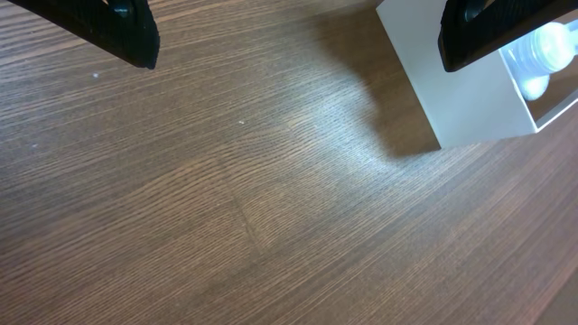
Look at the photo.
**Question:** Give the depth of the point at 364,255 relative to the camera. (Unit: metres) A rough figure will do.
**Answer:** 0.30 m.

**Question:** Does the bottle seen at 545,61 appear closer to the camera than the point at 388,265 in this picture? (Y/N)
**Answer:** Y.

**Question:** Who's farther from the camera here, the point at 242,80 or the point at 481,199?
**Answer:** The point at 481,199.

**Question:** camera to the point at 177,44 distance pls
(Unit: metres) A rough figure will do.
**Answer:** 0.26 m.

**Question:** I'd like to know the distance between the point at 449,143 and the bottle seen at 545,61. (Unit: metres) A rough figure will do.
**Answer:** 0.12 m.

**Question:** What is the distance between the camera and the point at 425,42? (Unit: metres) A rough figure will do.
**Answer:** 0.31 m.

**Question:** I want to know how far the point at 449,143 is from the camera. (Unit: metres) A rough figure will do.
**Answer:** 0.34 m.

